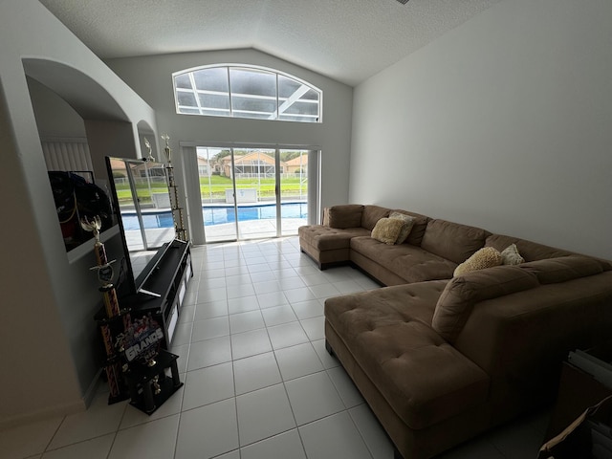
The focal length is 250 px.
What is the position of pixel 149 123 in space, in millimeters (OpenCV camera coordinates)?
(-2341, -1582, 3678)

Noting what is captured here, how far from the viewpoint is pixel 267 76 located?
15.5ft

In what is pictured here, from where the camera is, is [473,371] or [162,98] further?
[162,98]

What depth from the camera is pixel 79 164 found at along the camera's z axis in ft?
12.1

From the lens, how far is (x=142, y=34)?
3186mm

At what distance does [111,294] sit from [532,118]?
12.1 ft

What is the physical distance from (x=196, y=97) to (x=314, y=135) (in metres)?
2.27

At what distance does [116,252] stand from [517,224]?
4.05 metres

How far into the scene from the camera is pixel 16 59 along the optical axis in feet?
4.02

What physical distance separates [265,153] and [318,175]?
1217 mm

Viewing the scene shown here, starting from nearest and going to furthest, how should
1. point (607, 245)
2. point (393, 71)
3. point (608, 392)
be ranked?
point (608, 392) < point (607, 245) < point (393, 71)

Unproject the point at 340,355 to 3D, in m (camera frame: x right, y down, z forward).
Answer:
(0.24, 0.88, 1.72)

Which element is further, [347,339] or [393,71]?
[393,71]

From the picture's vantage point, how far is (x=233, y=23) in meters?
3.36

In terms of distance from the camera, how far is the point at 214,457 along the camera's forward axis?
4.13 feet

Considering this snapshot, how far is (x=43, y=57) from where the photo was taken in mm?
1450

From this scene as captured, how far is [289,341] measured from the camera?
210 cm

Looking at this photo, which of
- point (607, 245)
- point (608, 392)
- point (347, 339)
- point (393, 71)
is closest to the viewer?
point (608, 392)

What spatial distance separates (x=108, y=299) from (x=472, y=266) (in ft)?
8.99

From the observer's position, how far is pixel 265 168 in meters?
5.23

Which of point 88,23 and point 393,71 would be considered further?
point 393,71

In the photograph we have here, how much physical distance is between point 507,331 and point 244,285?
2.66 metres

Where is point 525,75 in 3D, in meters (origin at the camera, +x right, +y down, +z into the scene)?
(2.04, -1.44, 2.28)
